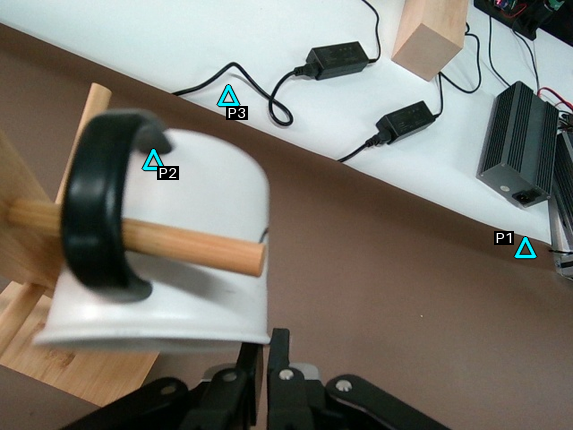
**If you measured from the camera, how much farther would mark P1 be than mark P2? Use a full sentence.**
Relative to the camera, mark P1 is deeper than mark P2 by 51.5 centimeters.

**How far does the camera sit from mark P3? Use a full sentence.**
From the viewpoint of this photo, mark P3 is 53.7 centimeters away.

